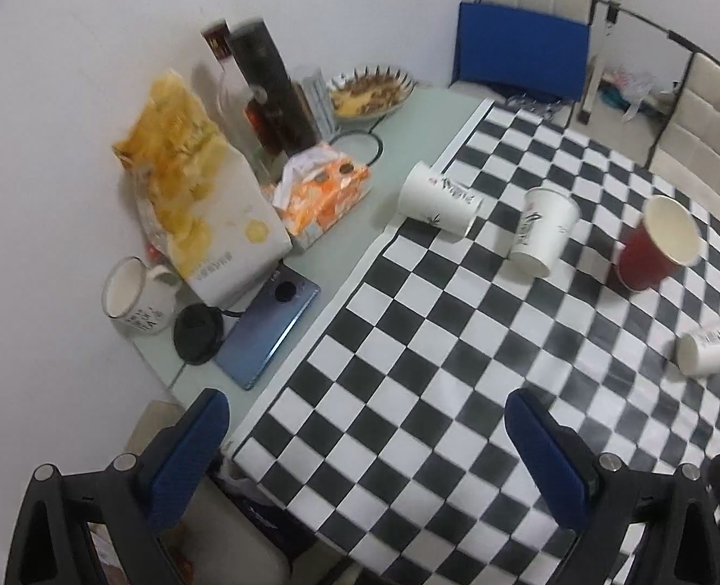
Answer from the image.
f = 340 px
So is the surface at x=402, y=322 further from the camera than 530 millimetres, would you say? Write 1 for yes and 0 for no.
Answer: 0
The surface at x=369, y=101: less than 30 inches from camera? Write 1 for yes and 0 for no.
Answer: 1
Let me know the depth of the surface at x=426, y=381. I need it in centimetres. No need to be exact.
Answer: 34 centimetres
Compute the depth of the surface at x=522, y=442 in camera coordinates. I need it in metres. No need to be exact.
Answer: 0.10 metres
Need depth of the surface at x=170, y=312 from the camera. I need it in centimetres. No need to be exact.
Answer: 44 centimetres
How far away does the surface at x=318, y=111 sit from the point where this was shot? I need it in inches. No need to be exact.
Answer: 18 inches
